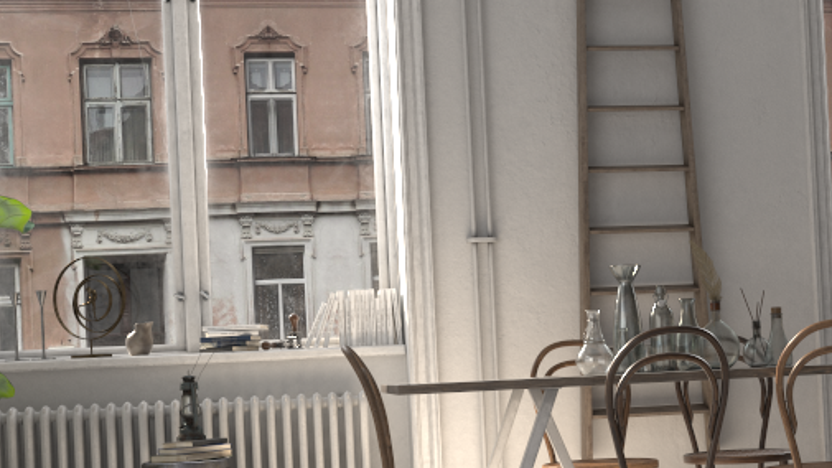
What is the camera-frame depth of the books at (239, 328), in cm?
623.8
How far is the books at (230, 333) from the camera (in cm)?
621.4
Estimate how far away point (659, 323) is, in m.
5.065
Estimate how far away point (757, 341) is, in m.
5.107
